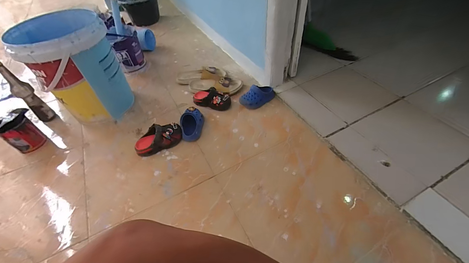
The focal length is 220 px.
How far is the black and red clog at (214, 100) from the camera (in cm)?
96.7
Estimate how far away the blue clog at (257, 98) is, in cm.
95.4
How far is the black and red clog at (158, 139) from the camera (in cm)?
82.9
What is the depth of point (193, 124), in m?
0.844
